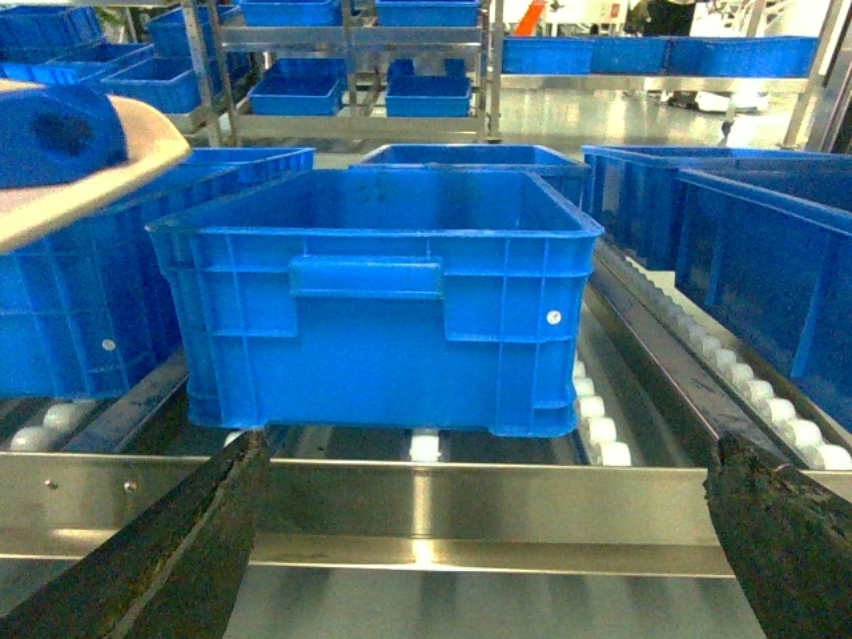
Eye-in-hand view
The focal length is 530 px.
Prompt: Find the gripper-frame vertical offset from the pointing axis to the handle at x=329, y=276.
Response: down 7.7 cm

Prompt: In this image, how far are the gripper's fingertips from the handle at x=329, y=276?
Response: 27.5 cm

